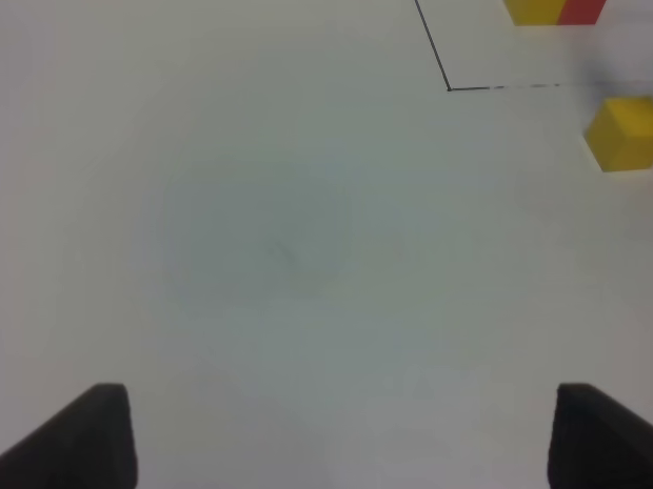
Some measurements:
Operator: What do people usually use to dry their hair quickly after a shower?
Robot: A hair dryer
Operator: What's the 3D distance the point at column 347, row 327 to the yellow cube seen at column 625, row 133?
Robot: approx. 246 millimeters
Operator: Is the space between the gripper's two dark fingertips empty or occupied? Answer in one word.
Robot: Empty
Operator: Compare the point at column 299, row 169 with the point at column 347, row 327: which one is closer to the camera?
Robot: the point at column 347, row 327
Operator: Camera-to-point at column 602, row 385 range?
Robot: approx. 390 millimeters
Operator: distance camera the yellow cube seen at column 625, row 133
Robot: approx. 462 millimeters
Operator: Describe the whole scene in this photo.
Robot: A pale, mostly bare surface fills the view, with two dark gripper fingertips at the bottom corners. Near the top right there are yellow block-like objects, one of them next to a red part, and thin dark lines run across the surface nearby.
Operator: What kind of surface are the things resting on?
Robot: A smooth, pale grey surface
